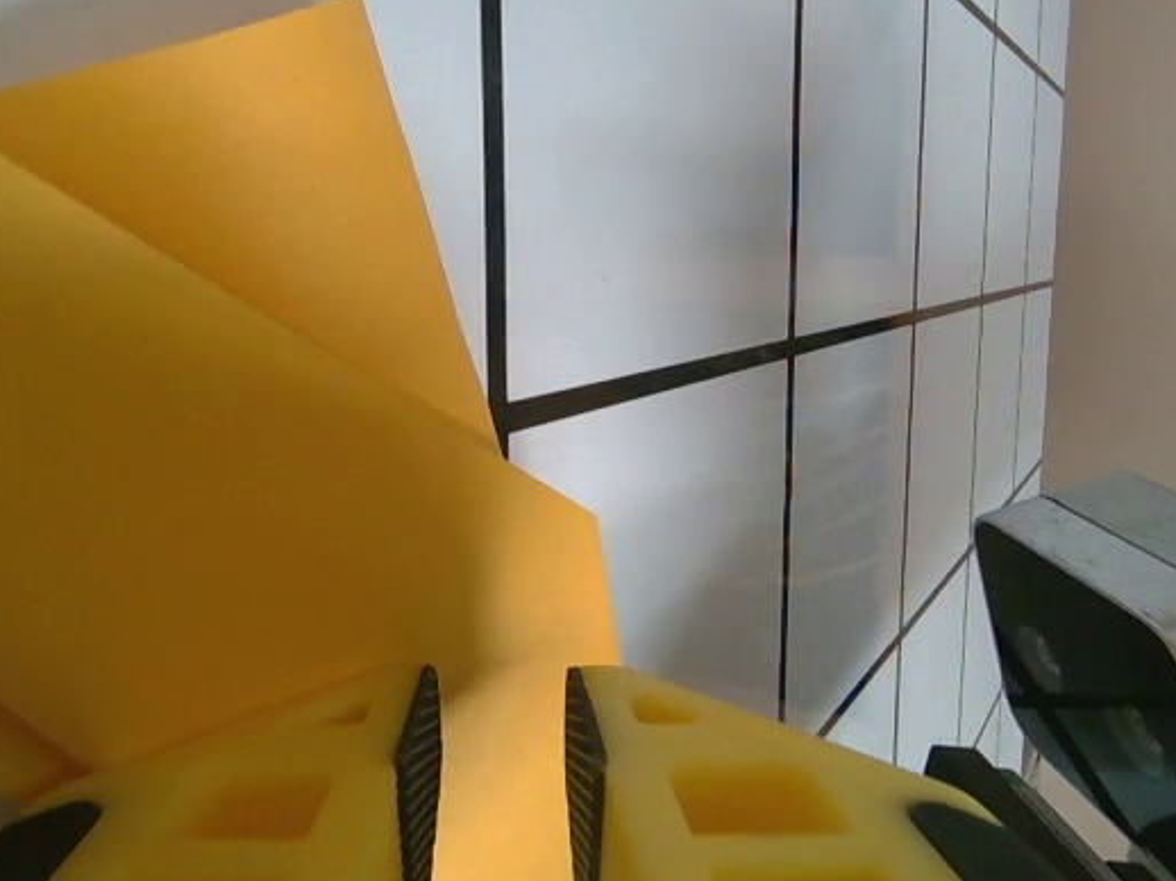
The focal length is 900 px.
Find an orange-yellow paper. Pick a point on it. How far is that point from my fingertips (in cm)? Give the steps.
Where the fingertips would meet: at (501, 704), depth ≈ 9.4 cm
Orange-yellow paper: at (126, 498), depth ≈ 7.0 cm
Forward = object depth − fingertip depth = 7.0 − 9.4 = -2.4 cm
Right of the fingertips ≈ -3.0 cm
Down from the fingertips ≈ -2.5 cm
Distance = √(forward² + right² + down²) = √((-2.4)² + (-3.0)² + (-2.5)²) = 4.6 cm
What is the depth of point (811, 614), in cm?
21.3
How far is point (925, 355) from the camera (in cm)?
27.9
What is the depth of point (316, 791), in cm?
6.7
